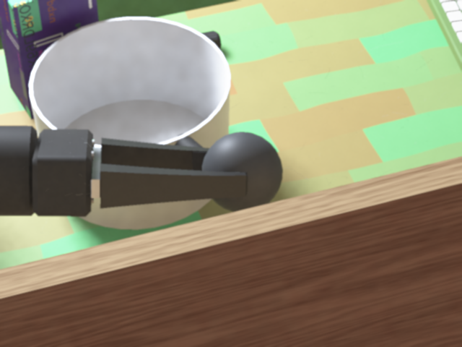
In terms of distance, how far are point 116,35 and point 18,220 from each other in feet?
0.731

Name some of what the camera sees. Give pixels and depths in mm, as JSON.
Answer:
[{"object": "ball", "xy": [250, 161], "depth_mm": 836}]

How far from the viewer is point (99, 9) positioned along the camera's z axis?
6.091ft

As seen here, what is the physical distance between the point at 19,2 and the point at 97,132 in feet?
0.556

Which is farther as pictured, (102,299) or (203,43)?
(203,43)

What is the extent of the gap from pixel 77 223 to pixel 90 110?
0.537 feet

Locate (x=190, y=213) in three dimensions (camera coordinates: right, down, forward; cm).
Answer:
(-4.1, 4.1, 125.3)

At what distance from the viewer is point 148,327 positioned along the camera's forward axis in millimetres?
711

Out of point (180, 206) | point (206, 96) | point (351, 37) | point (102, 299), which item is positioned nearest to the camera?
point (102, 299)

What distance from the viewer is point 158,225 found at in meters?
1.243

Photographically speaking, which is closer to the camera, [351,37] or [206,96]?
[206,96]

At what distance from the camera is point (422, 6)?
1.492 metres

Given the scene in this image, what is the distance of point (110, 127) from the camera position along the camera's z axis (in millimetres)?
1340

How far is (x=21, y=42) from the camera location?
1.279 metres

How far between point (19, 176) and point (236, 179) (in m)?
0.144

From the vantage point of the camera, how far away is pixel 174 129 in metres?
1.337

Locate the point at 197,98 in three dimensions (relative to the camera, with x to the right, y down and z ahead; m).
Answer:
(-0.036, -0.081, 1.339)

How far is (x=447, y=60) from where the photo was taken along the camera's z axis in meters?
1.422
